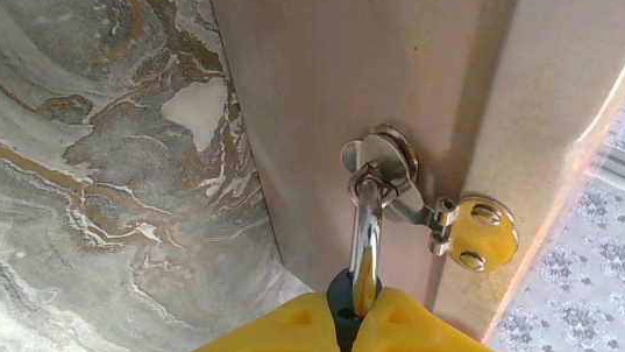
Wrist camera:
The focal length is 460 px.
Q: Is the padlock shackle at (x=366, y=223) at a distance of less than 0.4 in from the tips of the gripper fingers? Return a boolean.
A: False
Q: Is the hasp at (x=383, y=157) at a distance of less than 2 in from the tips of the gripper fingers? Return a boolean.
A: True
